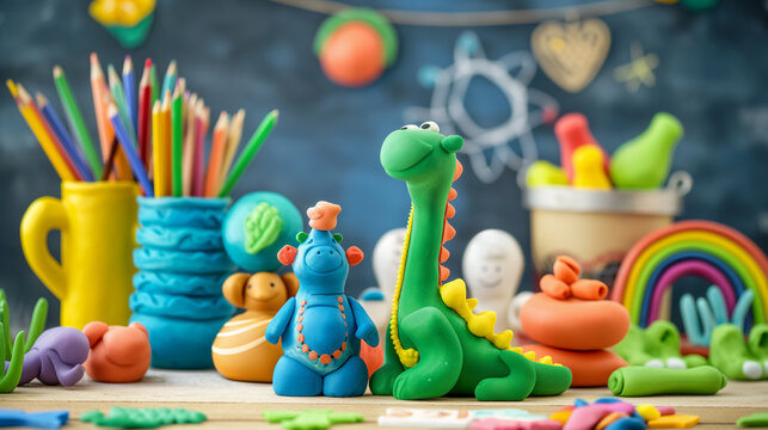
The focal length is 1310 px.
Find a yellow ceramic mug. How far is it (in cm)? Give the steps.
Pixel: (85, 249)
Edges: (80, 182), (92, 320)
Apparent span = sqrt((92 - 80)**2 + (320 - 182)**2) = 139 px
Real span ~ 9.1 cm
Distance = focal length * real span / apparent span = 1310 * 9.1 / 139 = 85.8 cm
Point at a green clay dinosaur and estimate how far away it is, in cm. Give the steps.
Pixel: (442, 308)
Edges: (401, 129), (471, 394)
Apparent span = sqrt((471 - 401)**2 + (394 - 129)**2) = 274 px
Real span ~ 15.6 cm
Distance = focal length * real span / apparent span = 1310 * 15.6 / 274 = 74.6 cm
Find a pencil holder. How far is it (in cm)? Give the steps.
Pixel: (180, 278)
Edges: (180, 197), (182, 368)
Apparent span = sqrt((182 - 180)**2 + (368 - 197)**2) = 171 px
Real span ~ 10.9 cm
Distance = focal length * real span / apparent span = 1310 * 10.9 / 171 = 83.5 cm
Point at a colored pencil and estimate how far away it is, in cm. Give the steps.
Pixel: (104, 121)
Edges: (91, 54), (120, 179)
Apparent span = sqrt((120 - 91)**2 + (179 - 54)**2) = 128 px
Real span ~ 8.6 cm
Distance = focal length * real span / apparent span = 1310 * 8.6 / 128 = 88.0 cm
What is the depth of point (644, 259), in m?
0.924
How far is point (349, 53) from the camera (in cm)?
108.7
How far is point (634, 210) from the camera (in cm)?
96.0
